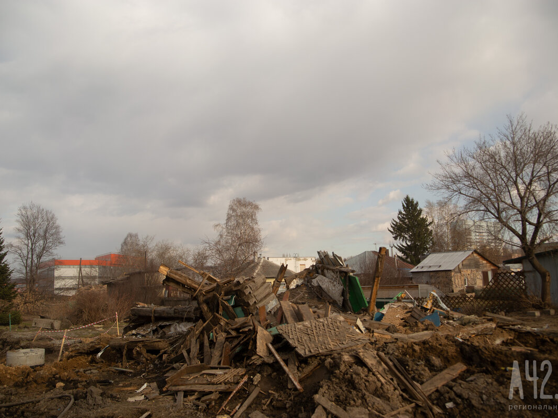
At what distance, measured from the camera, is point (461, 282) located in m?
29.7

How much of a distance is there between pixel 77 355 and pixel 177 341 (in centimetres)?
349

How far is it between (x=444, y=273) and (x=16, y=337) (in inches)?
1100

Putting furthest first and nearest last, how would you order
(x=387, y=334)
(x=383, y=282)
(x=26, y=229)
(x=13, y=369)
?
(x=26, y=229) > (x=383, y=282) > (x=13, y=369) > (x=387, y=334)

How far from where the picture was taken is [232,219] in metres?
34.4

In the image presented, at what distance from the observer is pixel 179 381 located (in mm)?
7726

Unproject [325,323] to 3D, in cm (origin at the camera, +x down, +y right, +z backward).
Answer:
(250, 102, -784)

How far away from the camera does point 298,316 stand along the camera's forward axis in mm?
9196

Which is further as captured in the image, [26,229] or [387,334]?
[26,229]

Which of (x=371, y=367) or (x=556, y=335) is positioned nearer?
(x=371, y=367)

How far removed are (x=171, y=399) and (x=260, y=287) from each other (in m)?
4.02

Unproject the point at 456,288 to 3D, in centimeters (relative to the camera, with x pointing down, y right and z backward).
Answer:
(651, 1447, -2905)

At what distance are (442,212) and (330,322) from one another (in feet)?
149

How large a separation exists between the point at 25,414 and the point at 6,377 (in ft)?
12.8

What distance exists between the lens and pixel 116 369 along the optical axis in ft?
34.6

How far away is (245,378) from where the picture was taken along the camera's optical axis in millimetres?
7226

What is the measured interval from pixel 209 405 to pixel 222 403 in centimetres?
26

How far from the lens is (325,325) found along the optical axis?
25.5ft

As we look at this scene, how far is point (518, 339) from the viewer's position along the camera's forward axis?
27.3ft

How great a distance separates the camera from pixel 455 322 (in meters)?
9.97

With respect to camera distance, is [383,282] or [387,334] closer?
[387,334]

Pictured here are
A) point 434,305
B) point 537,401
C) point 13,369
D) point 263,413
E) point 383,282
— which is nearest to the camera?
point 537,401

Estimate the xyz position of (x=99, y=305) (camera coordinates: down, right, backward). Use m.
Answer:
(5.72, -10.65, -21.47)
